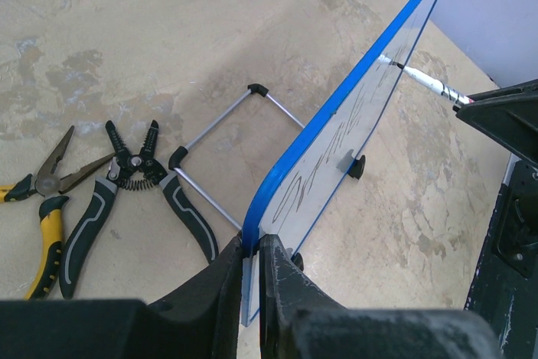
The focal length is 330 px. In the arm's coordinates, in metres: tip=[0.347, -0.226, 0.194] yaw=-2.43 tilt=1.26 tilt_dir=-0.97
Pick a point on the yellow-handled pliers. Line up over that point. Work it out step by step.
Yellow-handled pliers: at (45, 184)
Going straight down, the gripper lands at: (257, 240)
Offset right in the picture ~ -0.138 m
Offset up in the picture ~ 0.074 m
Picture right, in the arm's axes = (cos(yaw), sin(yaw)) = (cos(-2.43), sin(-2.43)) = (-0.757, -0.653)
Picture up, in the arm's axes = (-sin(yaw), cos(yaw)) = (0.653, -0.757)
Move = offset right * picture right + offset up * picture up = -0.138 * (-0.757, -0.653) + 0.074 * (0.653, -0.757) = (0.153, 0.034) m
New position = tip + move = (0.347, -0.226) + (0.153, 0.034) = (0.500, -0.192) m
Distance to move = sqrt(0.153**2 + 0.034**2) = 0.157 m
Lined up to begin with (within 0.02 m)? 0.157 >= 0.02, so no
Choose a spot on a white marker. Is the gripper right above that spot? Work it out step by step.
White marker: at (432, 83)
Going straight down, the gripper lands at: (257, 240)
Offset right in the picture ~ 0.156 m
Offset up in the picture ~ 0.152 m
Picture right, in the arm's axes = (cos(yaw), sin(yaw)) = (cos(-2.43), sin(-2.43)) = (-0.757, -0.653)
Picture up, in the arm's axes = (-sin(yaw), cos(yaw)) = (0.653, -0.757)
Move = offset right * picture right + offset up * picture up = 0.156 * (-0.757, -0.653) + 0.152 * (0.653, -0.757) = (-0.019, -0.217) m
New position = tip + move = (0.347, -0.226) + (-0.019, -0.217) = (0.328, -0.443) m
Distance to move = sqrt((-0.019)**2 + (-0.217)**2) = 0.218 m
Lined up (within 0.02 m)? 0.218 >= 0.02, so no
